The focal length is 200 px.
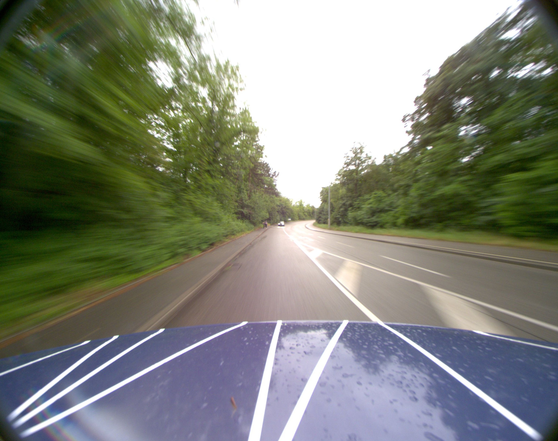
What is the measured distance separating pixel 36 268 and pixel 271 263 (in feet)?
19.2

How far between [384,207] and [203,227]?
1983 centimetres

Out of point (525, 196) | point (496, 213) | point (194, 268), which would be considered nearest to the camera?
point (194, 268)

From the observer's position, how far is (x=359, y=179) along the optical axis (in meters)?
34.6

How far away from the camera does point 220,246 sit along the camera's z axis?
11140 mm

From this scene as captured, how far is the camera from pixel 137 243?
5437 mm

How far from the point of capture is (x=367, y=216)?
26.3 m

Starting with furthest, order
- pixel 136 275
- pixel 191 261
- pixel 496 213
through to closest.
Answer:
pixel 496 213 > pixel 191 261 > pixel 136 275

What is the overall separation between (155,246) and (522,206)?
49.0 ft

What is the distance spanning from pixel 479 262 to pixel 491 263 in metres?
0.36

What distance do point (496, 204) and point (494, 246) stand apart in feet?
12.2

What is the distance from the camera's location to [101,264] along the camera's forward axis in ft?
13.9

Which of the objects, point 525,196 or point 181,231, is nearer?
point 181,231

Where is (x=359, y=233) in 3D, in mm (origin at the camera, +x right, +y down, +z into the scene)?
(9994, 1299, 24586)

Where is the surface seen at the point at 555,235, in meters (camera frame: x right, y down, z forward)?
(11.94, 0.57, 8.51)

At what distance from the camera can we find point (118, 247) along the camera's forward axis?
4.40 m

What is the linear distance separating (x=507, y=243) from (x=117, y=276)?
49.3ft

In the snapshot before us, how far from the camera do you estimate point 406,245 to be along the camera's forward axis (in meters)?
11.3

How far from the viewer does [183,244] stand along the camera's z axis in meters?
7.28

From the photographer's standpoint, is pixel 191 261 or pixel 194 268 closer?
pixel 194 268

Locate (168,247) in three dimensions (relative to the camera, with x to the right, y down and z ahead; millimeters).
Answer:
(-3537, 782, 6213)

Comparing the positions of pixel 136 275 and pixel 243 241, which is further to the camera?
pixel 243 241

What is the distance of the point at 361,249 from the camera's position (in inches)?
436
